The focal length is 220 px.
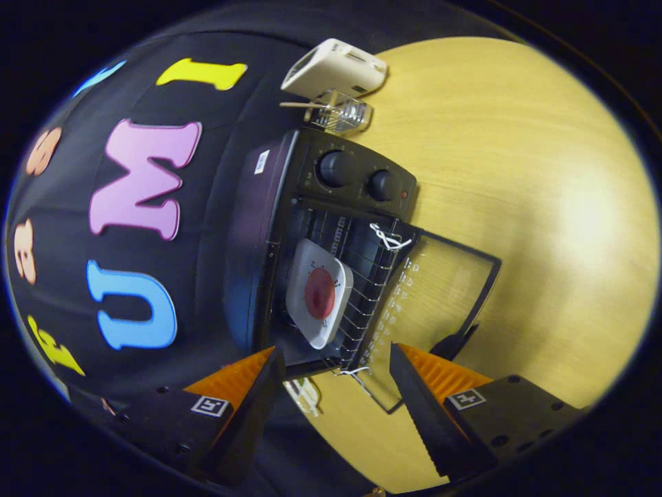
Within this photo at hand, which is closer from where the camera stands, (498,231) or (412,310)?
(498,231)

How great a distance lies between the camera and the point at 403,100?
0.999ft

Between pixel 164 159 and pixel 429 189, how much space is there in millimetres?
628

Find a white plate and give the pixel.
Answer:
[318,293]

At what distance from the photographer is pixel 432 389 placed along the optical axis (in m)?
0.077

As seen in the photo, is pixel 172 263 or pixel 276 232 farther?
pixel 172 263

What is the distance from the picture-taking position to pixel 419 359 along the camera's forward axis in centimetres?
11.0

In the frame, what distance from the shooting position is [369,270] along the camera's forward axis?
267 mm

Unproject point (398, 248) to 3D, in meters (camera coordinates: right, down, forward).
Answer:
(0.077, -0.001, 0.243)

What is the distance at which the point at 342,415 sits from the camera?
30.4cm

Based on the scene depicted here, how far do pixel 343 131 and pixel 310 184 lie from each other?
30.3cm

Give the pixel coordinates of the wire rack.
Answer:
[364,296]

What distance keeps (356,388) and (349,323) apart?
0.155 meters

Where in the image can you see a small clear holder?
(340,114)

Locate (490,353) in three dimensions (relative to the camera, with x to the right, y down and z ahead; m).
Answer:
(0.174, 0.131, 0.167)

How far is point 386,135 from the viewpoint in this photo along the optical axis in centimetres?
33.2

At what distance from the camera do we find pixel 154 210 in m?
0.433

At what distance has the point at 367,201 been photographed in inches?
8.61

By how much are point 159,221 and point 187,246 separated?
11.4 cm

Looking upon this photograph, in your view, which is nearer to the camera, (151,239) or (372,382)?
(372,382)
